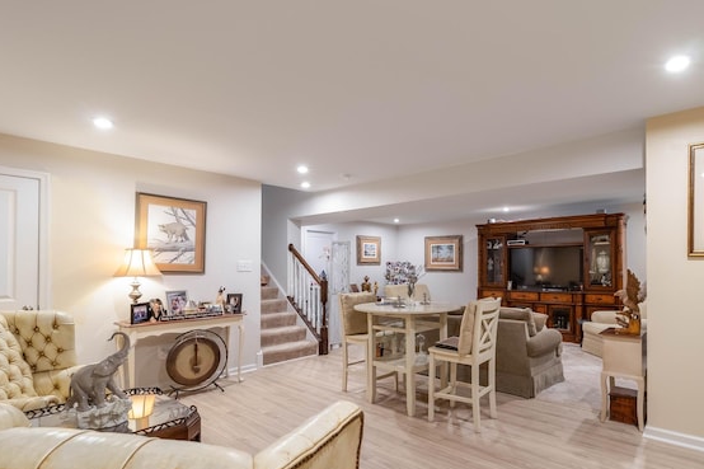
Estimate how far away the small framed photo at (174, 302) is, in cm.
427.3
